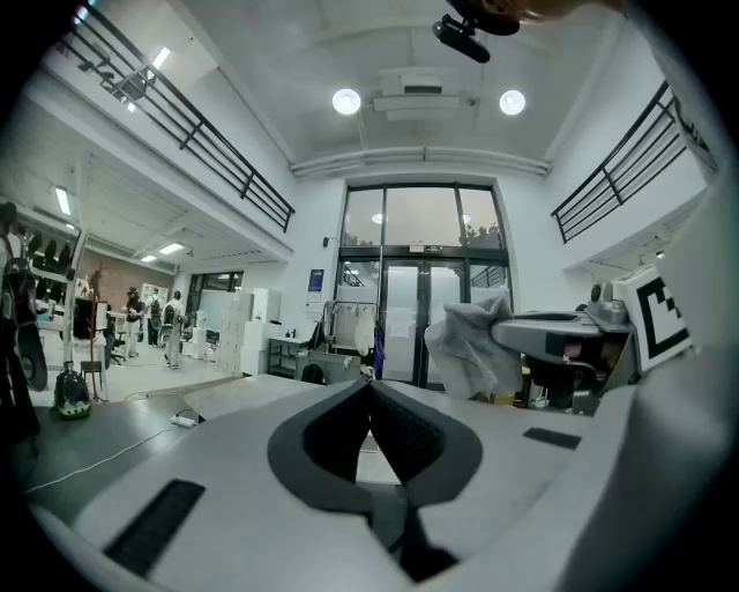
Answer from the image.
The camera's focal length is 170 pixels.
Prompt: Of the two, the point at (x=371, y=178) and the cloth @ (x=475, y=348), which one is farther back?
Options: the cloth @ (x=475, y=348) | the point at (x=371, y=178)
Response: the point at (x=371, y=178)

Prompt: Which one is closer to the lens, the point at (x=375, y=250) or the point at (x=282, y=375), in this image?
Options: the point at (x=282, y=375) | the point at (x=375, y=250)
Response: the point at (x=282, y=375)

Prompt: Find the depth of the point at (x=424, y=244).
Options: 3.3 meters | 5.2 meters | 8.1 meters
Response: 3.3 meters

Prompt: If you measured straight from the cloth @ (x=475, y=348) to the point at (x=316, y=323) with a ruler, what would you get?
Options: 0.7 meters | 1.5 meters | 0.3 meters | 3.2 meters
Response: 3.2 meters

Prompt: Please compute the straight-line distance between the point at (x=375, y=250) and the point at (x=282, y=375).
Options: 10.8 meters | 20.6 meters | 3.0 meters | 5.7 meters
Response: 3.0 meters

Prompt: Where along the depth axis is the point at (x=316, y=323), counting from the camera?
Options: 5.0 meters | 3.1 meters
Response: 3.1 meters

Prompt: The point at (x=218, y=318) is how far from the camera?
Options: 3.4 meters | 1.6 meters
Response: 3.4 meters

Prompt: how far apart the point at (x=371, y=178) and the point at (x=424, y=244)
Options: 2.0 meters | 3.9 meters
Response: 2.0 meters

